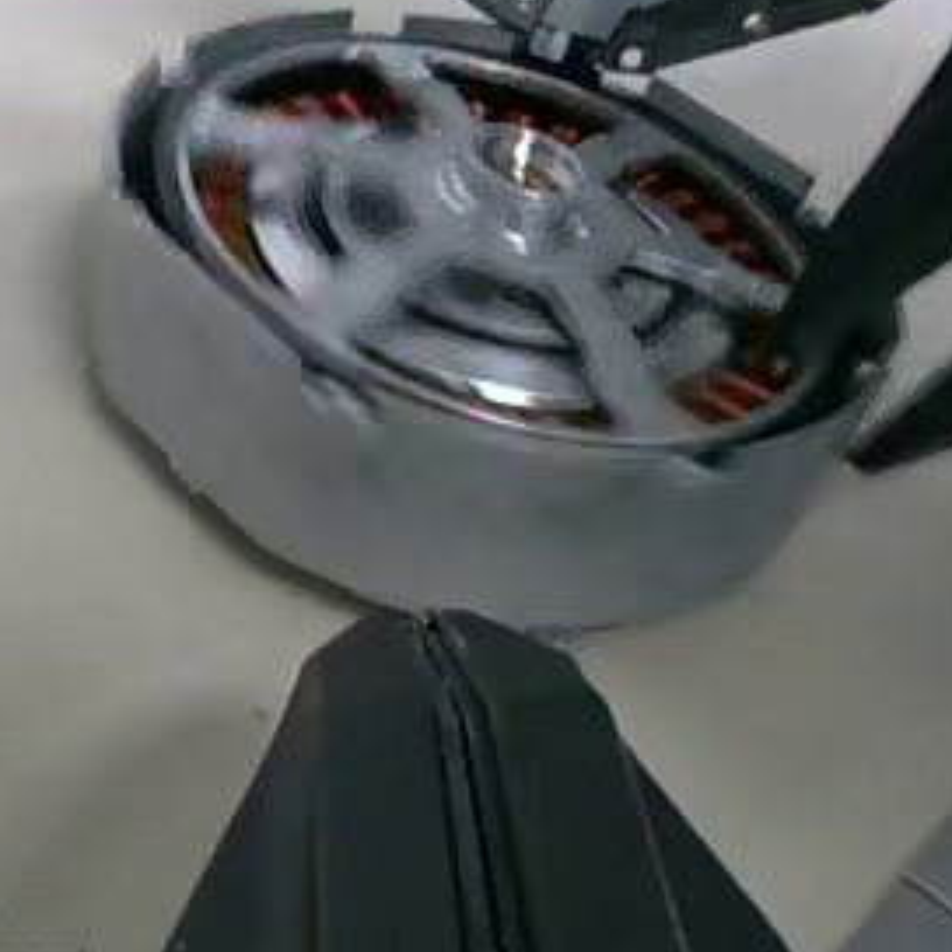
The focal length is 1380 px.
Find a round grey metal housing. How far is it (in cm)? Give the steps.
Pixel: (435, 299)
Edge pixels: (102, 207), (840, 449)
Span in pixels = √((840 - 102)² + (449 - 207)²) = 777 px
Actual span ≈ 8.8 cm
Depth = focal length × actual span / span in pixels = 1380 × 8.8 / 777 = 15.6 cm
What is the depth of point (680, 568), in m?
0.153
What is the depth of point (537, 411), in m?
0.144
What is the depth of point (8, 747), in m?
0.133
